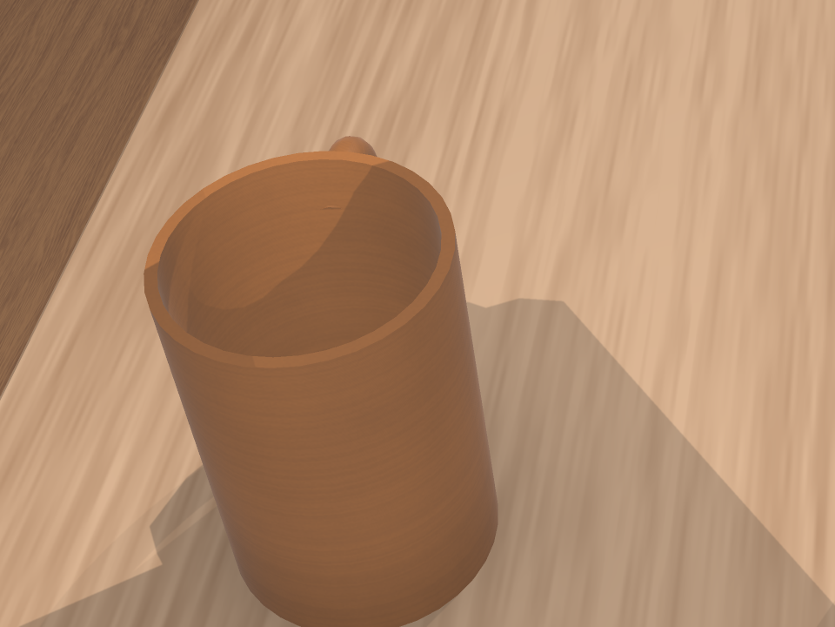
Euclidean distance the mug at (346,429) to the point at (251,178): 6.8 centimeters.
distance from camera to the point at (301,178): 38.9 centimeters.
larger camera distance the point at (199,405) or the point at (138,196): The point at (138,196).
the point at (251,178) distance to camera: 38.6 centimeters.
